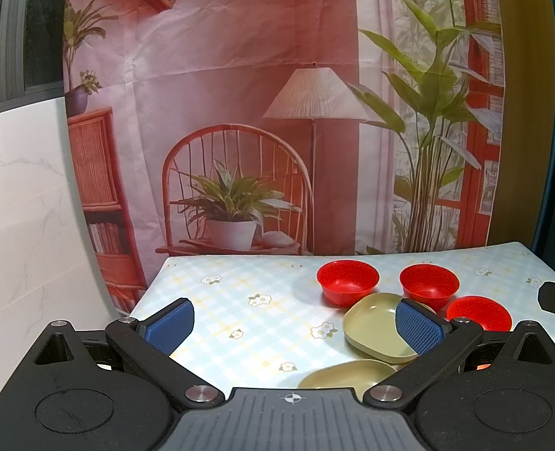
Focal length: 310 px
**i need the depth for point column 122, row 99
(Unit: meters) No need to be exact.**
About 0.74 meters

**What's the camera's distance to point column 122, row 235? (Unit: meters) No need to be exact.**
About 0.91 meters

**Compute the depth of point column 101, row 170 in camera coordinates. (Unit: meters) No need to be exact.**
About 0.83 meters

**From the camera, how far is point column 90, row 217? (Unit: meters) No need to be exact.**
About 0.90 meters

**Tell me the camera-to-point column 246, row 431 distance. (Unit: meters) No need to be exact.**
About 0.05 meters

